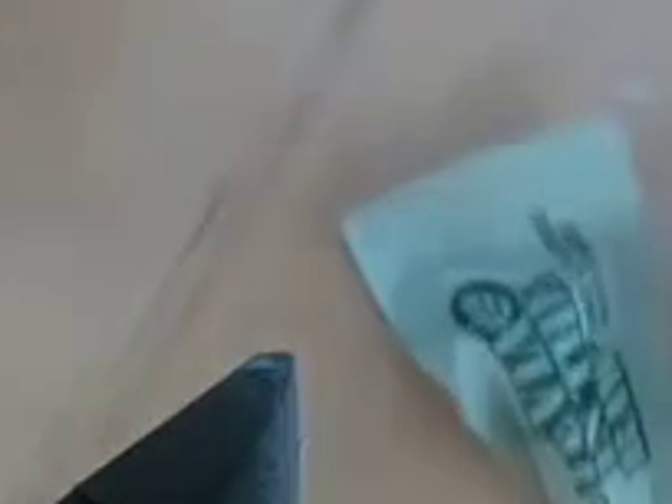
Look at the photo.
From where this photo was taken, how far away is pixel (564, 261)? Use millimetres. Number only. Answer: 135
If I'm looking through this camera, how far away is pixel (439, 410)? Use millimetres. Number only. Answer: 138
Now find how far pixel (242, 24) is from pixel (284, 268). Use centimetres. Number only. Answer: 3.3
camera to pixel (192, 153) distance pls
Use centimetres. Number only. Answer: 14.0
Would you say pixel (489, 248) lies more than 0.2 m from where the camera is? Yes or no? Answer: No
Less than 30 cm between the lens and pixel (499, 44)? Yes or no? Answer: Yes
